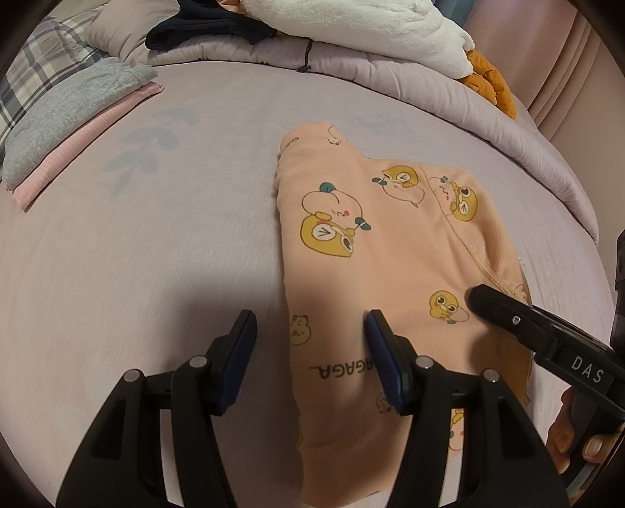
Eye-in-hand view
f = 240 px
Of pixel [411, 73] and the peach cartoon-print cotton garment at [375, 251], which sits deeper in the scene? pixel [411, 73]
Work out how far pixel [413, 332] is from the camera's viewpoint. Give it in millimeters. 115mm
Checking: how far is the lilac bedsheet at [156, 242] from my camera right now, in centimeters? 13.2cm
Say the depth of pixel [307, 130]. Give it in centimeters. 16.5cm
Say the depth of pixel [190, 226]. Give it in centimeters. 14.3cm
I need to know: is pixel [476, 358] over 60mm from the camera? yes
